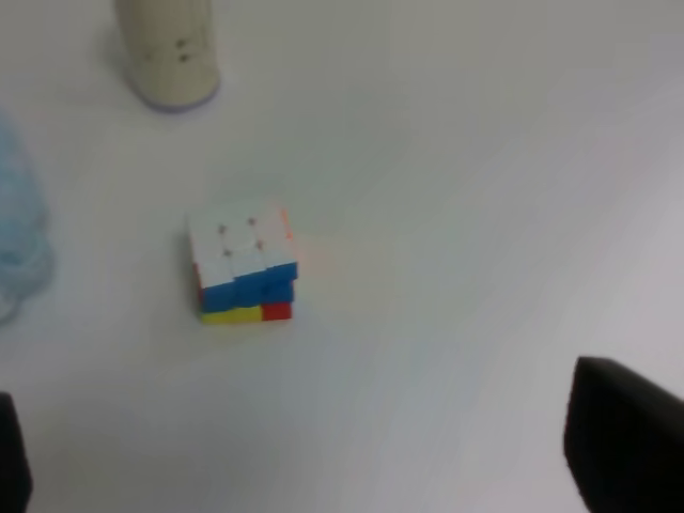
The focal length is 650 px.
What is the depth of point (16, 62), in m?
0.58
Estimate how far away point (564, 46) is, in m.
0.60
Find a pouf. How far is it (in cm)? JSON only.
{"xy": [19, 229], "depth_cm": 43.5}
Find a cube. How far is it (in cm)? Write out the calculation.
Pixel: (244, 262)
Edge pixels: (236, 205), (254, 320)
Size in pixels = sqrt((254 - 236)^2 + (320 - 205)^2) = 116 px
True size: about 7.7 cm
Distance = focal length * true size / size in pixels = 650 * 7.7 / 116 = 43.1 cm
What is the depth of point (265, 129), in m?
0.54
